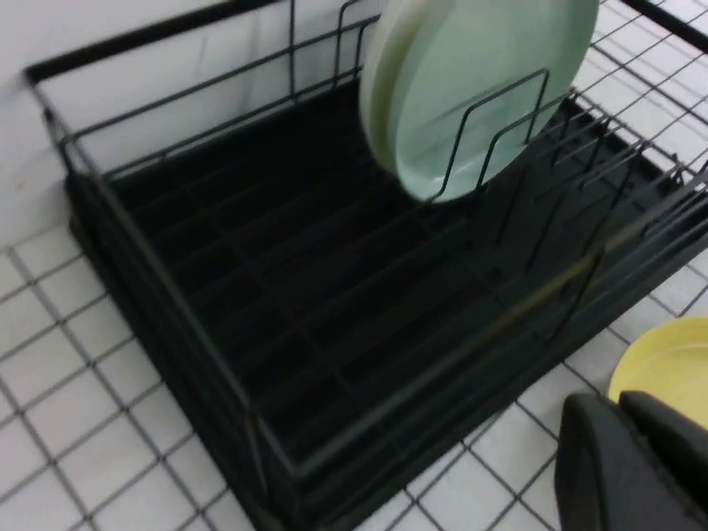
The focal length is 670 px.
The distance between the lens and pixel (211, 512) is 40.0 cm.
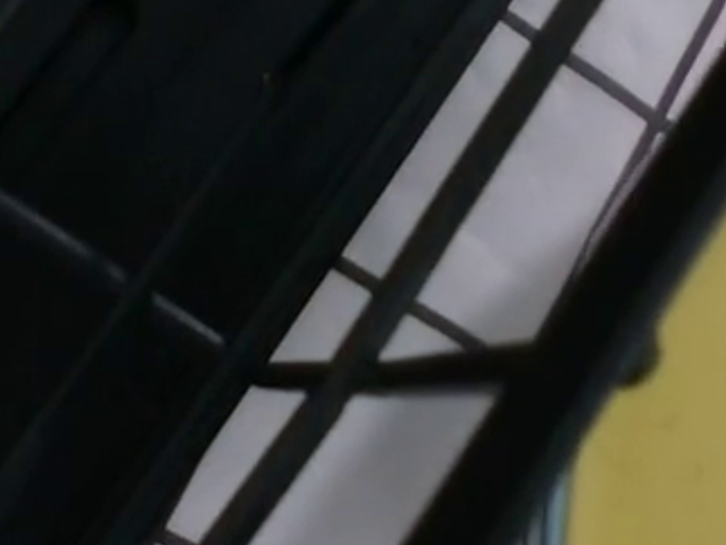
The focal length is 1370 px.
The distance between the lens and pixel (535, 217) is 26.4 cm.
